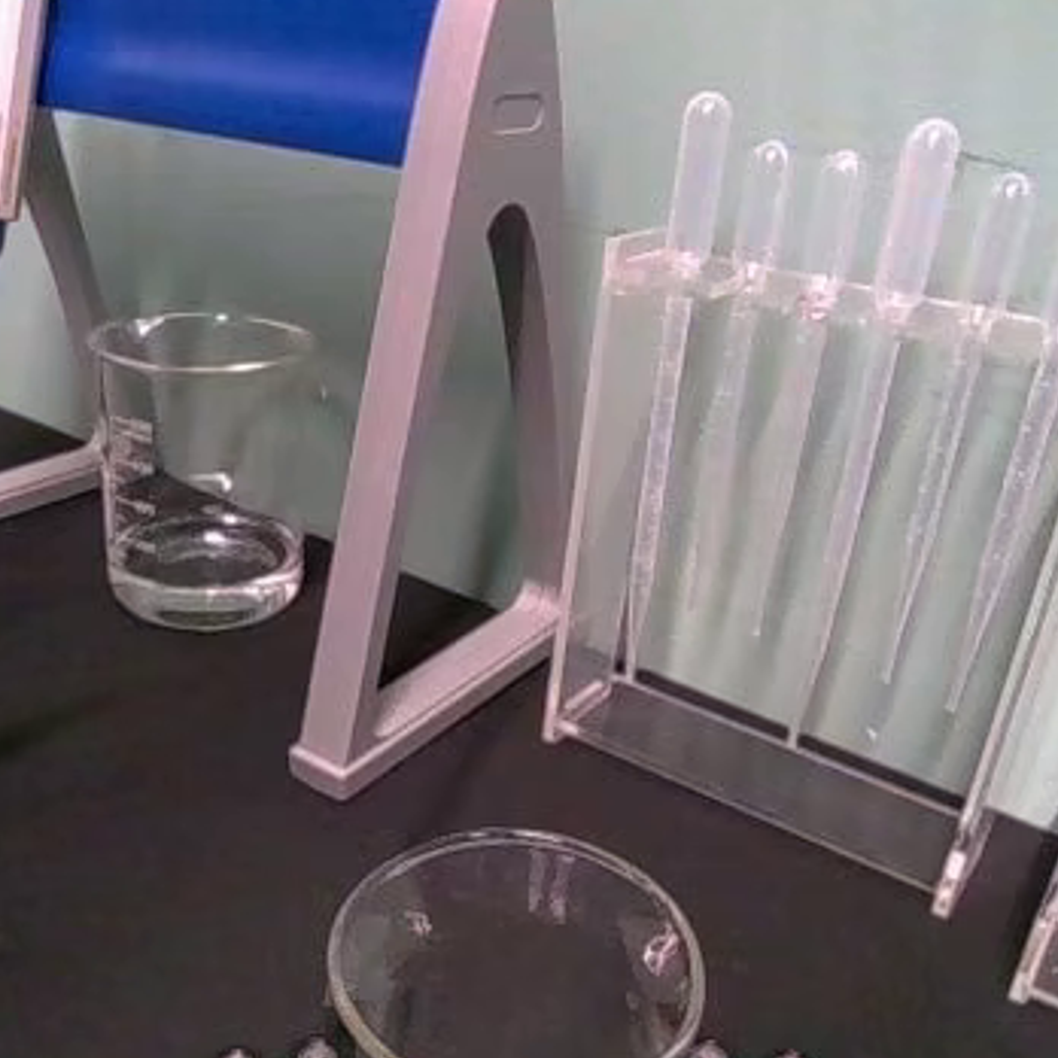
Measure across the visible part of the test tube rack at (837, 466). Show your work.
Real span ≈ 22.9 cm
Edge pixels: (714, 796), (931, 122)
Apparent span = sqrt((931 - 714)^2 + (796 - 122)^2) = 708 px
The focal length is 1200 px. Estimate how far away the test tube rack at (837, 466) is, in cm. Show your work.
Distance = focal length * real span / apparent span = 1200 * 22.9 / 708 = 38.8 cm
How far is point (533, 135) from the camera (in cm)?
38.6
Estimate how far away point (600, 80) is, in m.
0.442
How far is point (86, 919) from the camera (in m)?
0.355
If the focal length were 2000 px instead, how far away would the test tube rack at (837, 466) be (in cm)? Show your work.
Distance = focal length * real span / apparent span = 2000 * 22.9 / 708 = 64.7 cm
